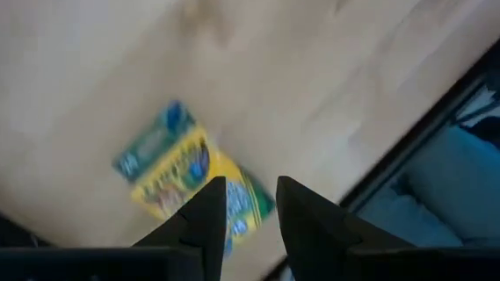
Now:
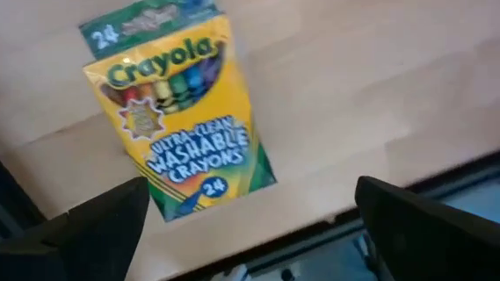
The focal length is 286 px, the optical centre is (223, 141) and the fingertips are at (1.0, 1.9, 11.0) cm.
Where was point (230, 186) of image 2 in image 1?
[248, 223]
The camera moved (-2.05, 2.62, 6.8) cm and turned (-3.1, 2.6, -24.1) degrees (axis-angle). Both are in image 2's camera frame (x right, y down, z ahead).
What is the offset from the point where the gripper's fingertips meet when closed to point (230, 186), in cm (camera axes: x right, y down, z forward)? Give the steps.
Match in image 1: (248, 223)
Lens distortion: small
Without the rotation = (248, 223) rotated by (3.1, -2.6, 24.1) degrees = (203, 207)
Parallax in x = 203 - 230 = -27 px
Pixels from centre = 203 - 223 = -20 px
Depth = (focal length * move right - pixels from centre * move ahead) / parallax = (286 * (-2.05) - (-20) * 6.8) / (-27) = (-586.3 - (-136)) / (-27) = -450.3 / (-27) = 16.7 cm
Right of the camera = (x - centre x) * depth / focal length = (230 - 223) * 16.7 / 286 = 0.4 cm
Down from the camera = (y - centre y) * depth / focal length = (186 - 141) * 16.7 / 286 = 2.6 cm
From the fingertips = (right, down, depth) - fingertips = (0.4, 2.6, 16.7) - (1.0, 1.9, 11.0) = (-0.6, 0.7, 5.7) cm
Would closing now pinch that exact spot? no
